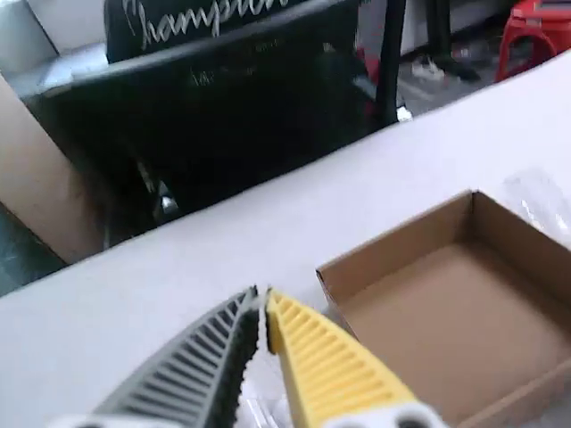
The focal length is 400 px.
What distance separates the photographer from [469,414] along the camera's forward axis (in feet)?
0.89

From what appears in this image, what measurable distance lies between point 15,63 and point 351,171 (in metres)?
1.47

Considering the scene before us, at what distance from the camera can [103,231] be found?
141.5cm

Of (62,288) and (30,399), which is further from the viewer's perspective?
(62,288)

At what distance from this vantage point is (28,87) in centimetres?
145.7

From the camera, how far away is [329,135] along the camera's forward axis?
71.1 centimetres

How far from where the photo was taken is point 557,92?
1.644 feet

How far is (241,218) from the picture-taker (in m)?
0.50

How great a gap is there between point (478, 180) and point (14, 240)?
3.597 feet

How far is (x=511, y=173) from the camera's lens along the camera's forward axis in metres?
0.42

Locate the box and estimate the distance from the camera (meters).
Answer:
(446, 312), 0.329 meters

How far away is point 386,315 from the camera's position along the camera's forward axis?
343 millimetres

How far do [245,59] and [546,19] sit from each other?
135.1 cm

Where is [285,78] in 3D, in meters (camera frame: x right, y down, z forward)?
(0.000, -0.199, 0.593)

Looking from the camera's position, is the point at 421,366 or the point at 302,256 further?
the point at 302,256

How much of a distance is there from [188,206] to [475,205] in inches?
21.38

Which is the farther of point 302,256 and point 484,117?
point 484,117

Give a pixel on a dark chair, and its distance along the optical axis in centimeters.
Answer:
(241, 98), 59.3 centimeters

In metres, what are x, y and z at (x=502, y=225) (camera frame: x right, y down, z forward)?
(0.181, 0.009, 0.337)
